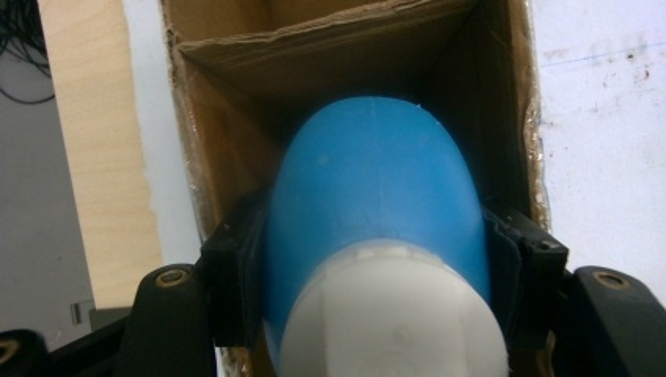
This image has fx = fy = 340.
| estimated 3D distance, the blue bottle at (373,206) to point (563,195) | 239 mm |
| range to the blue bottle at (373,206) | 68 mm |
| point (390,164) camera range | 72 mm |
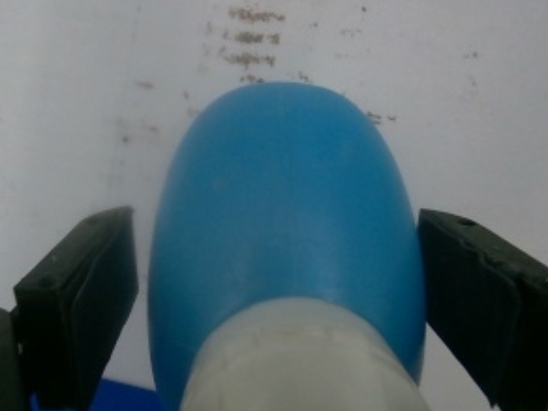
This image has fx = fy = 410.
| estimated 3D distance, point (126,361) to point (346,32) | 230 mm |
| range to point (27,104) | 214 mm |
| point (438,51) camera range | 224 mm |
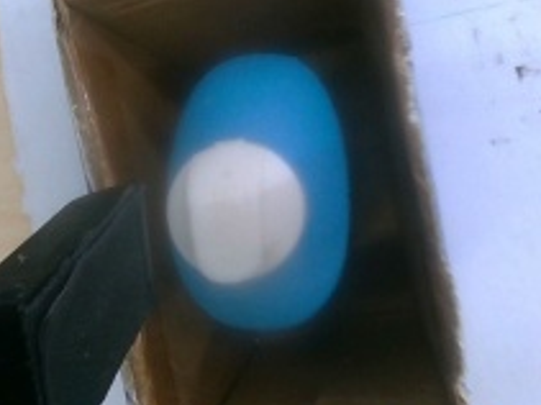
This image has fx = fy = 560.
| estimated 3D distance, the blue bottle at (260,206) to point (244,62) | 61 mm |
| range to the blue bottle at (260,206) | 129 mm |
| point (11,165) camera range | 368 mm |
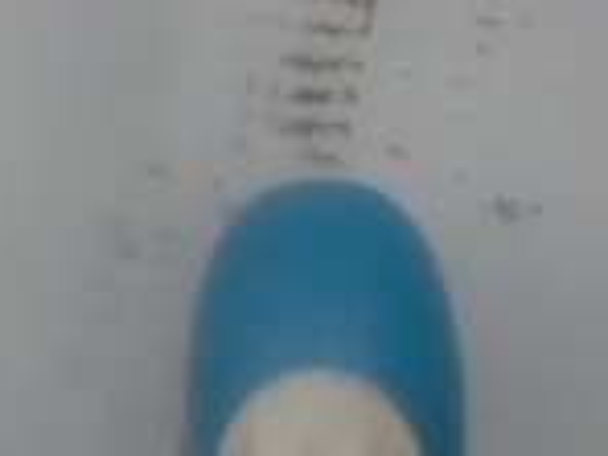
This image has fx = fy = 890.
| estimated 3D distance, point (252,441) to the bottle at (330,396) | 14 mm |
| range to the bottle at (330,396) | 141 mm |
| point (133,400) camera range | 326 mm |
